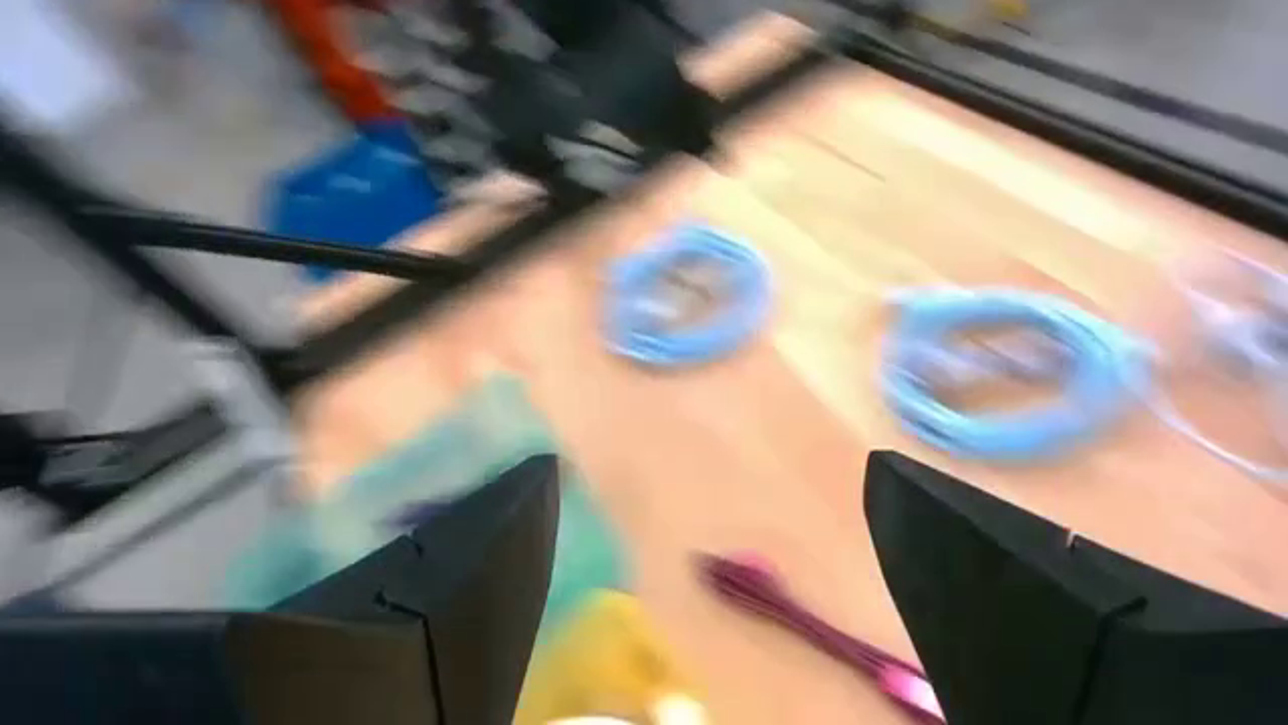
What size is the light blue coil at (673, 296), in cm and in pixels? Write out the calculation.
Physical size ~ 15.1 cm
Endpoints: (608, 296), (769, 296)
Size in pixels = 769 - 608 = 161 px
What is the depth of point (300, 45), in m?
2.220
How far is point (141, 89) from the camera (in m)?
4.701
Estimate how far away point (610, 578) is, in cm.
44.2
